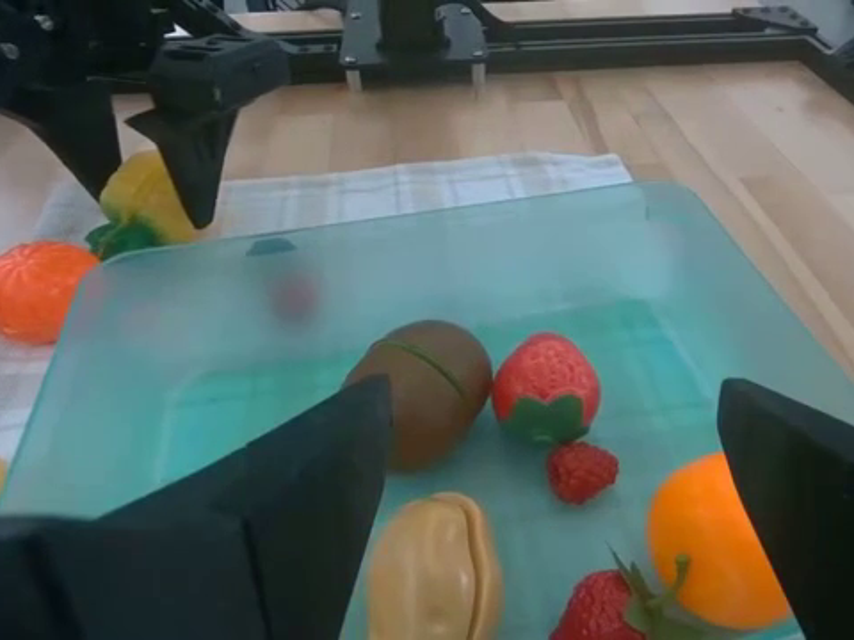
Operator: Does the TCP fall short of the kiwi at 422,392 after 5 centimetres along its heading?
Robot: Yes.
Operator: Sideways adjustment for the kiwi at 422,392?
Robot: Left: 3.9 centimetres.
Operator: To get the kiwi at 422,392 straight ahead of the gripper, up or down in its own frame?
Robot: Down.
